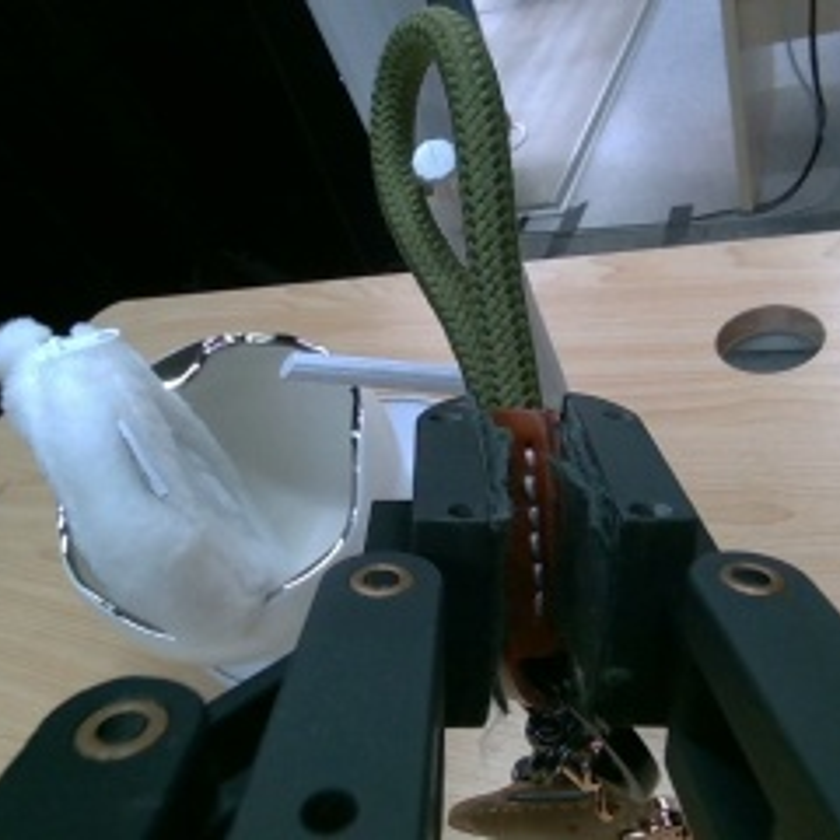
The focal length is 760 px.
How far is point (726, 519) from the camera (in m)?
0.306
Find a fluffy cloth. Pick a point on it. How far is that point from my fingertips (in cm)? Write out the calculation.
Where the fingertips would meet: at (520, 464), depth ≈ 11.2 cm
Fluffy cloth: at (176, 547), depth ≈ 21.3 cm
Forward = object depth - fingertip depth = 21.3 - 11.2 = 10.1 cm
Right of the fingertips ≈ -8.8 cm
Down from the fingertips ≈ 2.9 cm
Distance = sqrt(forward^2 + right^2 + down^2) = sqrt(10.1^2 + (-8.8)^2 + 2.9^2) = 13.7 cm
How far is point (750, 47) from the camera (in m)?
1.314
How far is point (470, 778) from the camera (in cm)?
26.7
